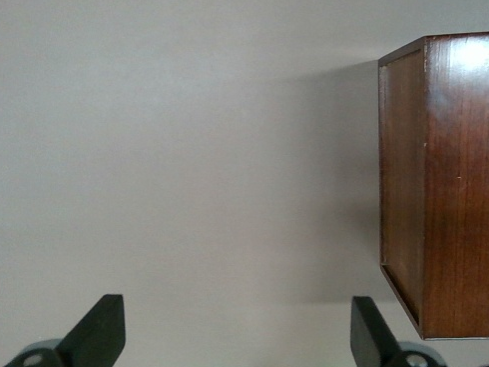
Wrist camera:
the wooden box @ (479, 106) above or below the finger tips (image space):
above
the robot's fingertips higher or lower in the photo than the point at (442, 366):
higher
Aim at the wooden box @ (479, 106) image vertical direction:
up
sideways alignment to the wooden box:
right 9.5 inches
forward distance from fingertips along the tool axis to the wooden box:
10.0 inches
